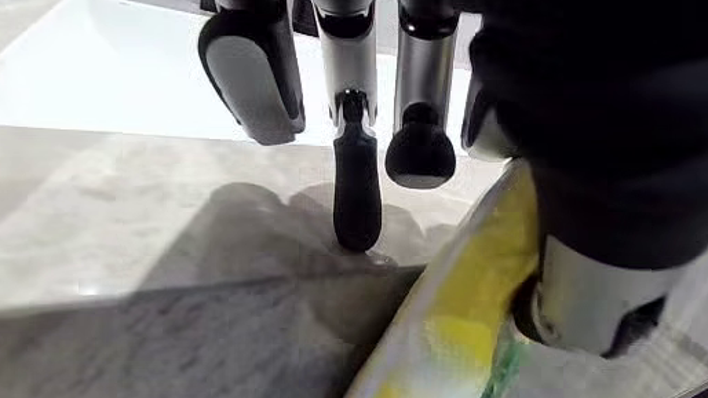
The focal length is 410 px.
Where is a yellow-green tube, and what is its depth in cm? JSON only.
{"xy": [442, 354], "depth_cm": 10.0}
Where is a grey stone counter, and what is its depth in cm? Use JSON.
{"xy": [86, 215], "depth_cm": 10.0}
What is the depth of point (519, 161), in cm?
9.9
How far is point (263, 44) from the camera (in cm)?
9.7
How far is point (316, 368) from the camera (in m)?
0.126
